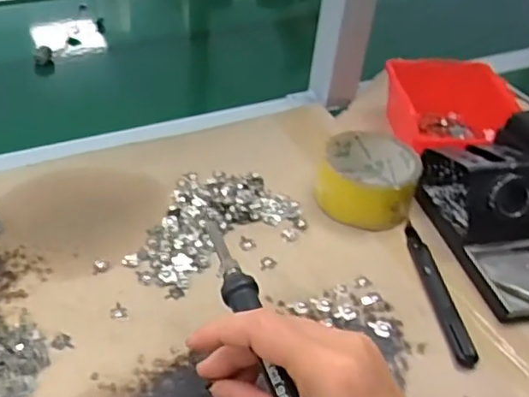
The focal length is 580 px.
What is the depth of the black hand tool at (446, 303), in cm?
45.1
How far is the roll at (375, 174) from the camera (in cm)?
52.3
